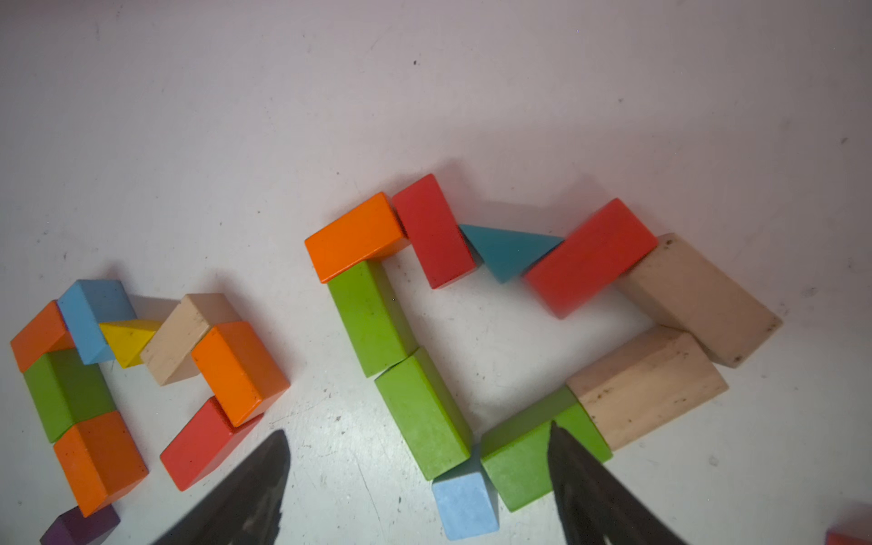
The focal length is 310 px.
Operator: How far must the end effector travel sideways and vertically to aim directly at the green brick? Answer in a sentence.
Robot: Relative to where the gripper currently aims, the green brick lies 5.4 centimeters right and 6.9 centimeters down.
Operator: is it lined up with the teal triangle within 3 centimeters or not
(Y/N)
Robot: N
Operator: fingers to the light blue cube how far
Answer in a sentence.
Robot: The Euclidean distance from the gripper fingertips to the light blue cube is 10.8 centimeters.
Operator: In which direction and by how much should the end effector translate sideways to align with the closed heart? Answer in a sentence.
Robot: The lateral offset of the closed heart from the gripper fingertips is 3.1 centimeters left.
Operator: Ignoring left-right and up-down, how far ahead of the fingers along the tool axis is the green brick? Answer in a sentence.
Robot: The along-axis distance from the fingertips to the green brick works out to 4.6 centimeters.
